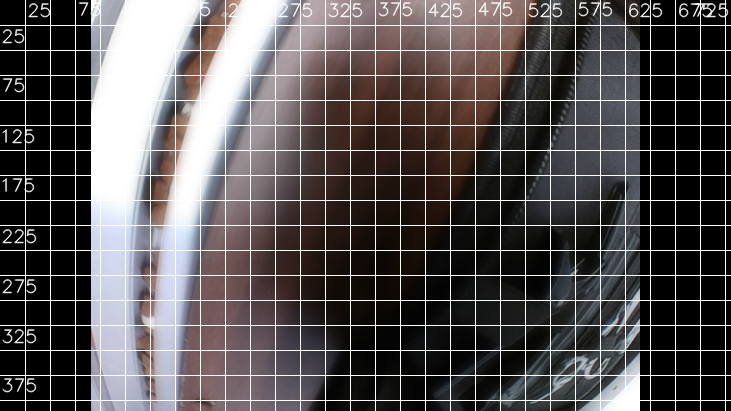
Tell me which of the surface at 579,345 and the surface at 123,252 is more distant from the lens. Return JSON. {"estimate": "surface at 579,345"}
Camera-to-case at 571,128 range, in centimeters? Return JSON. {"estimate_cm": 7.1}
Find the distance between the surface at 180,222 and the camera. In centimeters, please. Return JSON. {"estimate_cm": 6.5}
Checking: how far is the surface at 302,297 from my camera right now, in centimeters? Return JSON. {"estimate_cm": 8.0}
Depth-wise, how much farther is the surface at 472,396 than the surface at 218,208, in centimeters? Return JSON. {"estimate_cm": 4.2}
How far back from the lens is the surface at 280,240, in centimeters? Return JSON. {"estimate_cm": 7.2}
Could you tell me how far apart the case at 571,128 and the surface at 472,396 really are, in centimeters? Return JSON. {"estimate_cm": 11.8}
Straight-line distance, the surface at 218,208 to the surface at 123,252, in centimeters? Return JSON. {"estimate_cm": 3.9}
